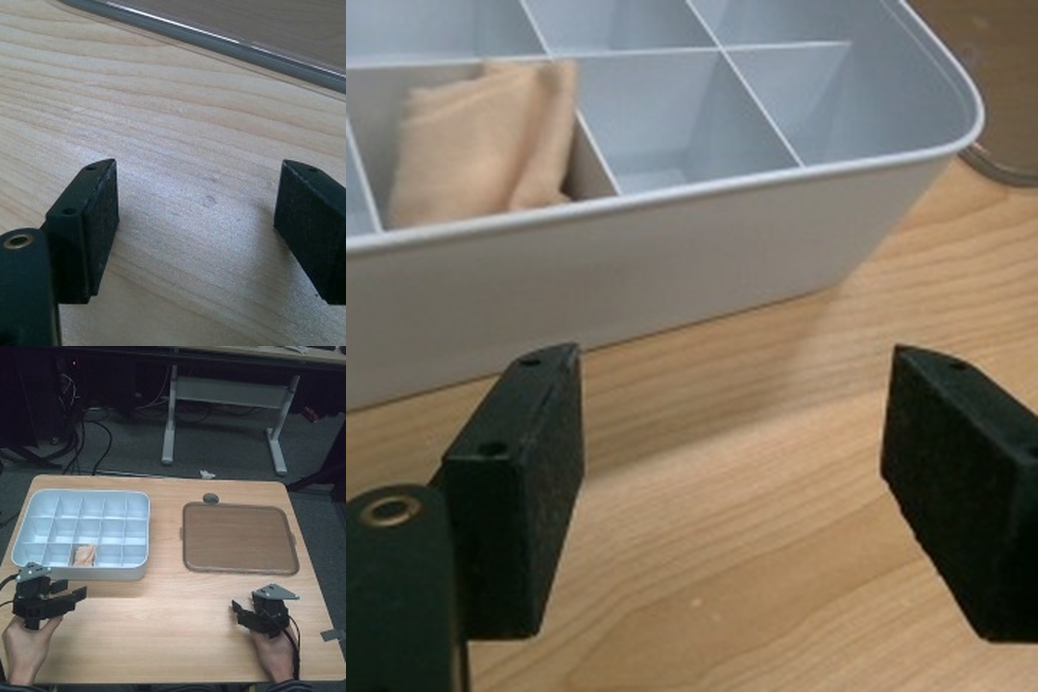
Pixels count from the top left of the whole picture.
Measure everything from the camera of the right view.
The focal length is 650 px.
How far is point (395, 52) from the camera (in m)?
0.254
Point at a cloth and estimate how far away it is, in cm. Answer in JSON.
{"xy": [481, 138], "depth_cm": 17.9}
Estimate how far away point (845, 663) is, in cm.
18.1
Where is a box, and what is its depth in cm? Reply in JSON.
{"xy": [490, 299], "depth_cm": 15.5}
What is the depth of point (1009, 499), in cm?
7.0
